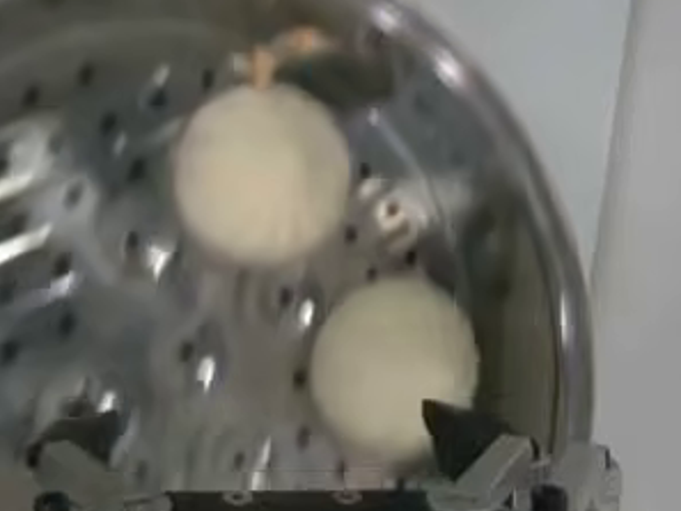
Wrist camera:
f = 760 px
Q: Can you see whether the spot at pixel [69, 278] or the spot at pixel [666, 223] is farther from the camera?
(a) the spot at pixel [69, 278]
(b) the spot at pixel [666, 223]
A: (b) the spot at pixel [666, 223]
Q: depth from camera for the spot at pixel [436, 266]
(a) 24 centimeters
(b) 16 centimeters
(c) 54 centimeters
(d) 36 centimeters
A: (d) 36 centimeters
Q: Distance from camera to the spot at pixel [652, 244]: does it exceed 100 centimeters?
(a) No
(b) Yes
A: (a) No
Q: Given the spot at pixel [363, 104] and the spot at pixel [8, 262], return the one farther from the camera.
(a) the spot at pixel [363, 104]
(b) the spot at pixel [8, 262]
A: (a) the spot at pixel [363, 104]
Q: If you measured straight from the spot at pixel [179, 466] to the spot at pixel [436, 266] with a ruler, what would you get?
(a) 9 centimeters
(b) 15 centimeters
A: (b) 15 centimeters
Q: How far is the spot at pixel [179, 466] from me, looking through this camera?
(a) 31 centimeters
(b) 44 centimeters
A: (a) 31 centimeters
